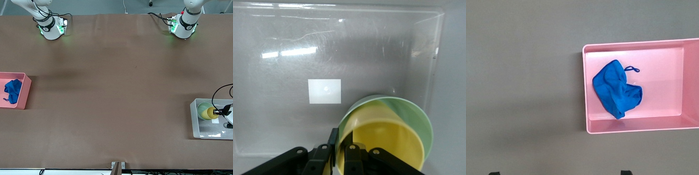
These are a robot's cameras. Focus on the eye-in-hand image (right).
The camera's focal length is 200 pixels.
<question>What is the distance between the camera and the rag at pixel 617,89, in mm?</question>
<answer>around 589 millimetres</answer>
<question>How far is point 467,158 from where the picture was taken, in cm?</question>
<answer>around 66.0 centimetres</answer>
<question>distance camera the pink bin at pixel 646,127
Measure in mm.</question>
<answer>around 578 millimetres</answer>
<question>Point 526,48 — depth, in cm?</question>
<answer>around 62.1 centimetres</answer>
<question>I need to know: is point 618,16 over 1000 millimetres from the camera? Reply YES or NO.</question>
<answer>NO</answer>
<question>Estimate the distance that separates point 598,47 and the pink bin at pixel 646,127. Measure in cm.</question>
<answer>around 26.4 centimetres</answer>
